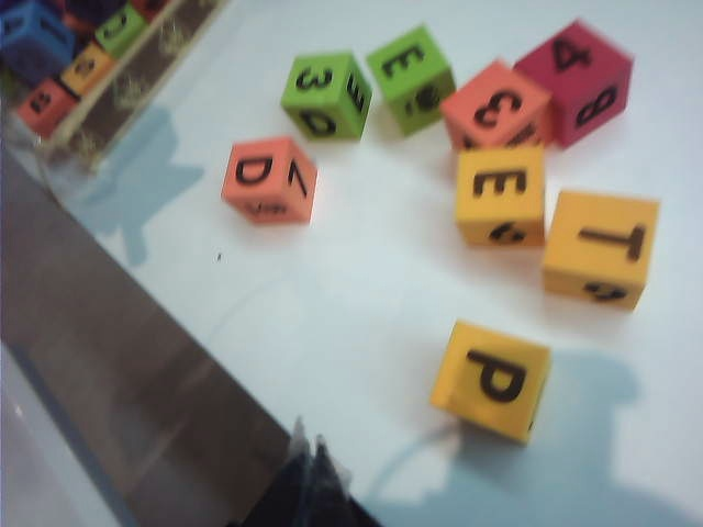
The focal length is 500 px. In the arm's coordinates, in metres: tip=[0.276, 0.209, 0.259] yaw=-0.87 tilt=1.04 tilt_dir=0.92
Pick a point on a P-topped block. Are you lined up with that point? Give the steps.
P-topped block: at (491, 378)
Spot straight below the gripper: (477, 491)
Error right in the image ≈ 0.019 m
Error up in the image ≈ 0.053 m
Image right, in the arm's axes = (cos(yaw), sin(yaw)) = (cos(-0.87), sin(-0.87)) = (0.645, -0.764)
Image up, in the arm's axes = (-sin(yaw), cos(yaw)) = (0.764, 0.645)
Move = error right * image right + error up * image up = 0.019 * (0.645, -0.764) + 0.053 * (0.764, 0.645) = (0.053, 0.020) m
Target = tip + move = (0.276, 0.209) + (0.053, 0.020) = (0.329, 0.229) m
Distance to move = sqrt(0.053^2 + 0.020^2) = 0.057 m
Lined up (within 0.02 m)? 0.057 >= 0.02, so no
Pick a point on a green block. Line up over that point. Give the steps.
Green block: at (411, 70)
Spot straight below the gripper: (477, 491)
Error right in the image ≈ -0.017 m
Error up in the image ≈ 0.276 m
Image right, in the arm's axes = (cos(yaw), sin(yaw)) = (cos(-0.87), sin(-0.87)) = (0.645, -0.764)
Image up, in the arm's axes = (-sin(yaw), cos(yaw)) = (0.764, 0.645)
Move = error right * image right + error up * image up = -0.017 * (0.645, -0.764) + 0.276 * (0.764, 0.645) = (0.200, 0.191) m
Target = tip + move = (0.276, 0.209) + (0.200, 0.191) = (0.476, 0.400) m
Distance to move = sqrt(0.200^2 + 0.191^2) = 0.277 m
Lined up before moving (within 0.02 m)? 0.277 >= 0.02, so no
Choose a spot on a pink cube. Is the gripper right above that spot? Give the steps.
Pink cube: at (584, 71)
Spot straight below the gripper: (477, 491)
Error right in the image ≈ 0.093 m
Error up in the image ≈ 0.238 m
Image right, in the arm's axes = (cos(yaw), sin(yaw)) = (cos(-0.87), sin(-0.87)) = (0.645, -0.764)
Image up, in the arm's axes = (-sin(yaw), cos(yaw)) = (0.764, 0.645)
Move = error right * image right + error up * image up = 0.093 * (0.645, -0.764) + 0.238 * (0.764, 0.645) = (0.242, 0.082) m
Target = tip + move = (0.276, 0.209) + (0.242, 0.082) = (0.518, 0.291) m
Distance to move = sqrt(0.242^2 + 0.082^2) = 0.256 m
Lined up (within 0.02 m)? 0.256 >= 0.02, so no
